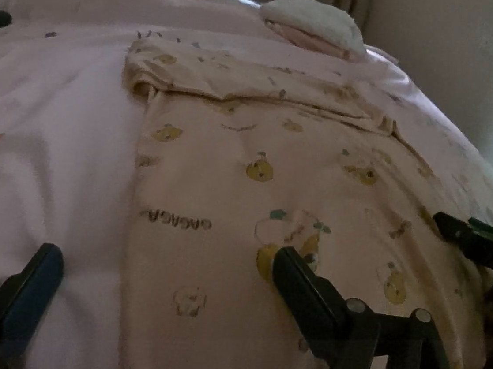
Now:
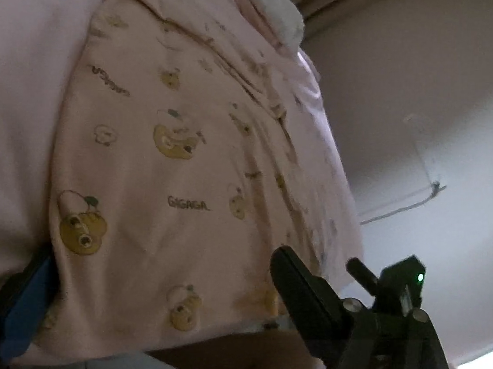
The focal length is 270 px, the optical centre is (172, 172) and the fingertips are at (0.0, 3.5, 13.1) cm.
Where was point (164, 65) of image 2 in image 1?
[243, 157]
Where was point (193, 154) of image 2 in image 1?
[318, 260]
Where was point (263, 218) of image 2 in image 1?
[428, 281]
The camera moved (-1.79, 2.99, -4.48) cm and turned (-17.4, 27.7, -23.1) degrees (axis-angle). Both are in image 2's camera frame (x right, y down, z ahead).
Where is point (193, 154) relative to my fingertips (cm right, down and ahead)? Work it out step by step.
In image 1: (318, 260)
Lens distortion: too large to triangulate
Depth ≈ 19.5 cm
Right of the camera = (x − centre x) × depth ÷ focal length = (193 − 172) × 19.5 ÷ 270 = 1.5 cm
Down from the camera = (y − centre y) × depth ÷ focal length = (154 − 172) × 19.5 ÷ 270 = -1.3 cm
From the fingertips = (right, down, depth) − fingertips = (1.5, -1.3, 19.5) − (0.0, 3.5, 13.1) = (1.5, -4.8, 6.4) cm
Would the fingertips close on that exact spot? no
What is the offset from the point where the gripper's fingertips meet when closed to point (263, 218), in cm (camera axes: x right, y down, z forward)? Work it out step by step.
In image 1: (428, 281)
Lens distortion: too large to triangulate
Depth ≈ 23.6 cm
Right of the camera ≈ 8.4 cm
Down from the camera ≈ 4.3 cm
From the fingertips = (right, down, depth) − fingertips = (8.4, 4.3, 23.6) − (0.0, 3.5, 13.1) = (8.4, 0.8, 10.5) cm
Would the fingertips close on that exact spot? no
